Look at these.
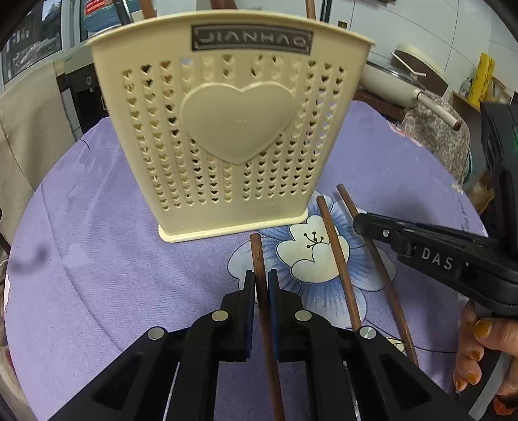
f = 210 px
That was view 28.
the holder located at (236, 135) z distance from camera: 4.1 in
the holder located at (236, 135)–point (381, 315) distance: 6.4 in
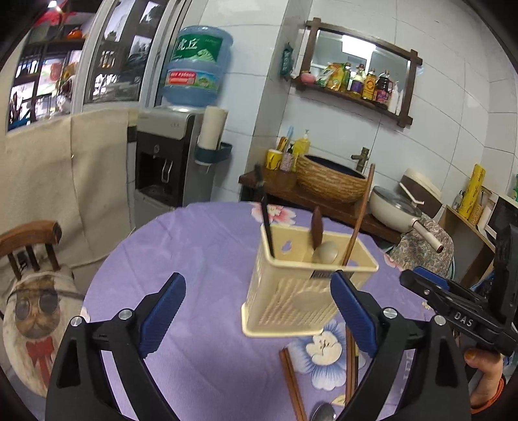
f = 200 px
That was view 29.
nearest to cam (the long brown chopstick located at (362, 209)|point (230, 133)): the long brown chopstick located at (362, 209)
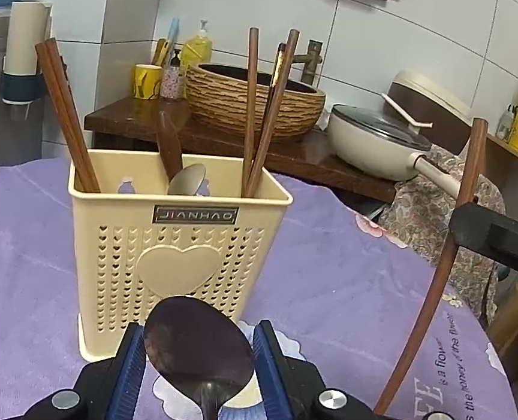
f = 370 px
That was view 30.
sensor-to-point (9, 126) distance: 28.3 in
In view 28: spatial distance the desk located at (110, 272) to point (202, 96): 5.9 in
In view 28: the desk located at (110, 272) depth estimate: 5.3 in
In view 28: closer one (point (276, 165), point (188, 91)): point (188, 91)
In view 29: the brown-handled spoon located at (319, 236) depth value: 9.2 in
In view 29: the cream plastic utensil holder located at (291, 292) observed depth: 8.0 in
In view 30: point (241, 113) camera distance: 33.3 in
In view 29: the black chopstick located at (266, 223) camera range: 8.8 in
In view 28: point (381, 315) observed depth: 5.0 in
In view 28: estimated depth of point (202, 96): 3.2 in
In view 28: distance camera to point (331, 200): 8.0 in
